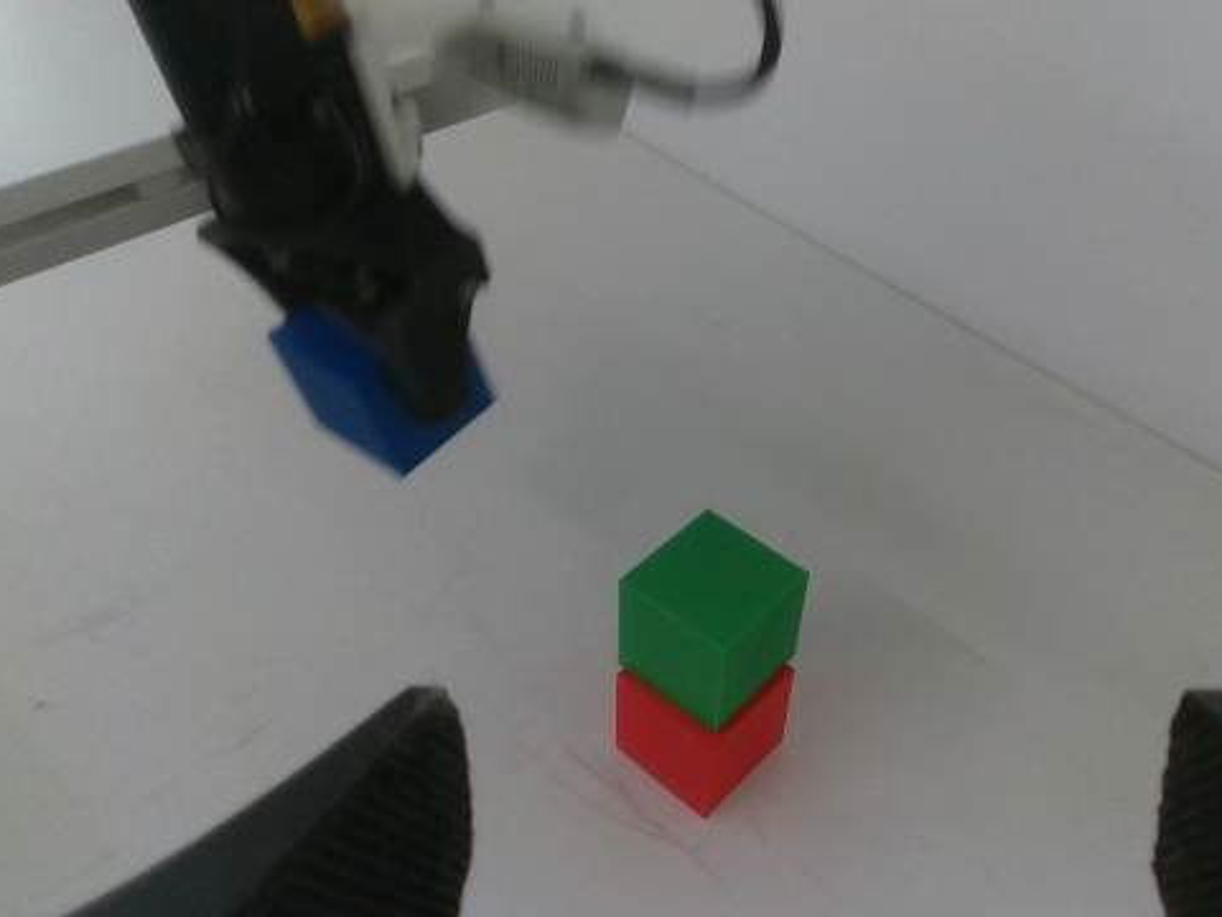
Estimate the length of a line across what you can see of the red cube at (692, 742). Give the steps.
True span ≈ 6.7 cm
Opposite edges: (617, 745), (780, 740)
Span in pixels = √((780 − 617)² + (745 − 740)²) = 163 px
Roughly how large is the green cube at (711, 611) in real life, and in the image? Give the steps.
True span ≈ 7.0 cm
Opposite edges: (655, 689), (761, 543)
Span in pixels = √((761 − 655)² + (689 − 543)²) = 180 px
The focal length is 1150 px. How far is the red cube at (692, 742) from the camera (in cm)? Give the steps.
Distance from the camera = focal length × true span ÷ span in pixels = 1150 × 6.7 ÷ 163 = 47.3 cm
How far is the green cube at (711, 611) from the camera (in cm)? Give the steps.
Distance from the camera = focal length × true span ÷ span in pixels = 1150 × 7.0 ÷ 180 = 44.7 cm
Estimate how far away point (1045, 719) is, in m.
0.519
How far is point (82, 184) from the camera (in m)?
0.741
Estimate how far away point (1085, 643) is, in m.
0.552
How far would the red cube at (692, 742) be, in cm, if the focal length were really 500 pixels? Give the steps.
Distance from the camera = focal length × true span ÷ span in pixels = 500 × 6.7 ÷ 163 = 20.6 cm
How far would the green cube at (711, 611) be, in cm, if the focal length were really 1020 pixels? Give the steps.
Distance from the camera = focal length × true span ÷ span in pixels = 1020 × 7.0 ÷ 180 = 39.7 cm
